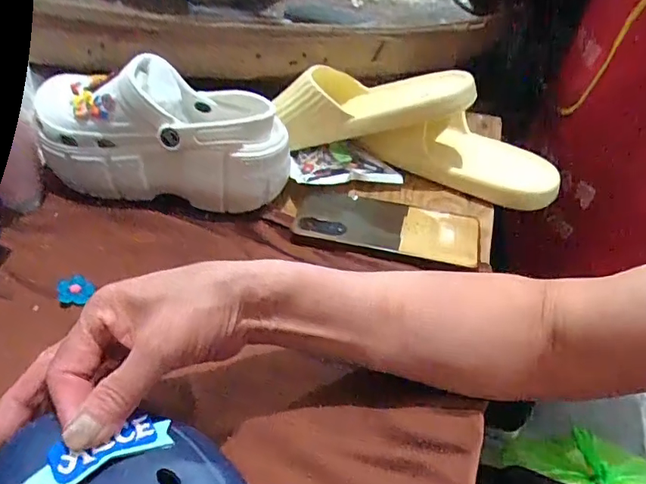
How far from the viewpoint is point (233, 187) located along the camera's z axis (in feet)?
1.420

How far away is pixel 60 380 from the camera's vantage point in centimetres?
23.5

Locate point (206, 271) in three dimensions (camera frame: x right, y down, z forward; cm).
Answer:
(-6.3, 1.6, 26.3)

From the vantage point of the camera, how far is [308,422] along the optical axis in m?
0.304

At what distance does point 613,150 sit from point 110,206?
60.2 cm

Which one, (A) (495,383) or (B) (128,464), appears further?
(A) (495,383)

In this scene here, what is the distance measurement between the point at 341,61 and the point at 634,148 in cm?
39.5

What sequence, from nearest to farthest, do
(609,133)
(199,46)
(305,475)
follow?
(305,475), (199,46), (609,133)

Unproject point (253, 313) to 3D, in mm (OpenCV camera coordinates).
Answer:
(-38, 40, 268)

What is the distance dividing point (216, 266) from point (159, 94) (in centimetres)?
22.4

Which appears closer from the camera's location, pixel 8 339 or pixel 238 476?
pixel 238 476

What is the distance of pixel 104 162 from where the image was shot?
0.431 meters

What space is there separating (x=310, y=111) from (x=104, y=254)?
0.760ft

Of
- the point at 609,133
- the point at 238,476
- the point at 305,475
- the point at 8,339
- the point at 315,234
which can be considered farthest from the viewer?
the point at 609,133

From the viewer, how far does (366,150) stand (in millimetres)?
496

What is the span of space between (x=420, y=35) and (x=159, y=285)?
44.0 centimetres

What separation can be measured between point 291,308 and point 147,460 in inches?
4.10

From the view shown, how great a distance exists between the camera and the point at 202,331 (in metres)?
0.243

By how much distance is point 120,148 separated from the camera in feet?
1.392

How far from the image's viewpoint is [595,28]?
0.592 metres

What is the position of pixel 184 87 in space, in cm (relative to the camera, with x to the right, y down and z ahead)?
(-12.7, -14.2, 44.4)

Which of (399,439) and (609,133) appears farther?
(609,133)

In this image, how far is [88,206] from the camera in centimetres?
45.0
